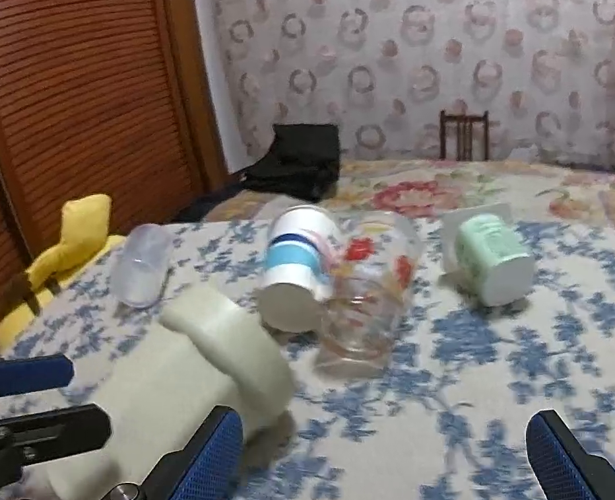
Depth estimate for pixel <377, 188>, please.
1.26 metres
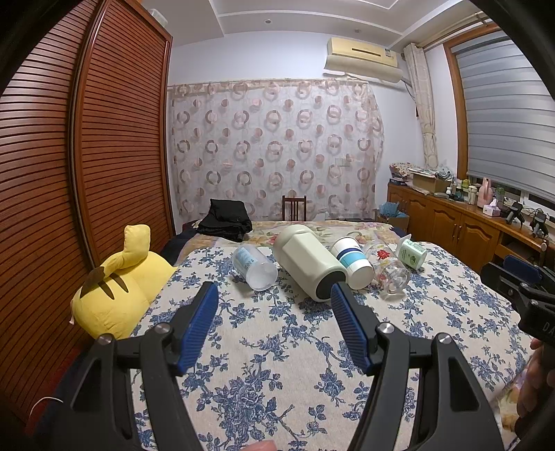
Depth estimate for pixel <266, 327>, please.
0.27 metres
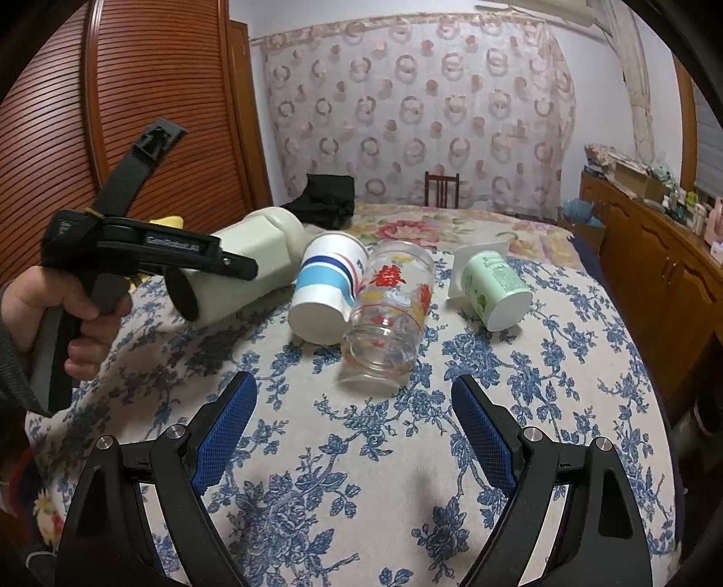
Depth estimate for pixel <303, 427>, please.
0.17 metres
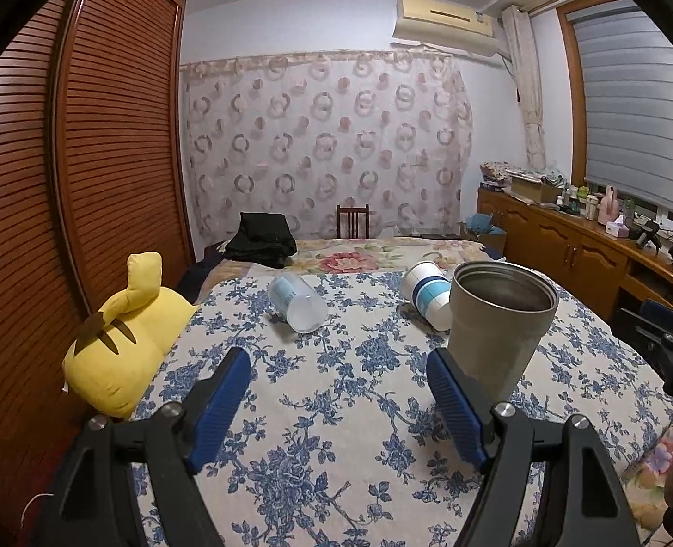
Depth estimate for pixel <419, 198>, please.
2.11 metres
